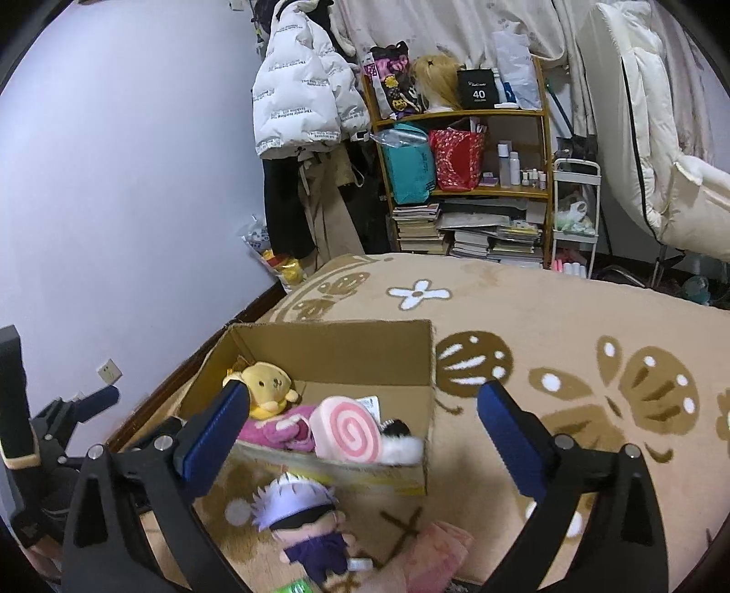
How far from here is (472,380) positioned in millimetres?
322

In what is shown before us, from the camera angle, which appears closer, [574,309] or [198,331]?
[574,309]

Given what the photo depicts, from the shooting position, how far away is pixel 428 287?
1.650 feet

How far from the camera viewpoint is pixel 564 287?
42.5 cm

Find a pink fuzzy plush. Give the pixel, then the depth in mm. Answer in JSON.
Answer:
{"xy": [274, 427], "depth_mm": 256}

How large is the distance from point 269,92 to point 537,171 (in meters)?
1.05

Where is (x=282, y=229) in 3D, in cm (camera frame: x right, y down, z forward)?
(-34.5, -31.1, 112.6)

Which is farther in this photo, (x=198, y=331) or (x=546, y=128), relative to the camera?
(x=198, y=331)

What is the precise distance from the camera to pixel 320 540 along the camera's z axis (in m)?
0.18

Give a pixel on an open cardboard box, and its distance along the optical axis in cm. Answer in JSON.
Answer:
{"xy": [347, 351], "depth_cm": 31.5}

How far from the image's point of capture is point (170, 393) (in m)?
0.99

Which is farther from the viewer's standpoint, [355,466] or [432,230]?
[432,230]

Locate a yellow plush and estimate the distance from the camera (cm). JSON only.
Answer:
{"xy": [267, 383], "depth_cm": 30.0}

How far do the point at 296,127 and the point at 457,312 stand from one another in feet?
2.48

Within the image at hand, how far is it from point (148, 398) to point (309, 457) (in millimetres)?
1181

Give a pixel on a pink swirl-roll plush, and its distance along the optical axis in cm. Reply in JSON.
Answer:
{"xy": [349, 436], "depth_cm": 23.5}

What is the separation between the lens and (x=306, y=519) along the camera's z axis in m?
0.19

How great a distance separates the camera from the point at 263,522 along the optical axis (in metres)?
0.19

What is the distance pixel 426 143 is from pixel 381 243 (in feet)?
1.72

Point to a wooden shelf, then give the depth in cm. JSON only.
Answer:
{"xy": [487, 192], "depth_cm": 97.2}

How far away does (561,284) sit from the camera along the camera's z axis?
43.2 cm

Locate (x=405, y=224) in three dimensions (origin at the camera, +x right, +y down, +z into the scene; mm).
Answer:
(178, -337, 1173)
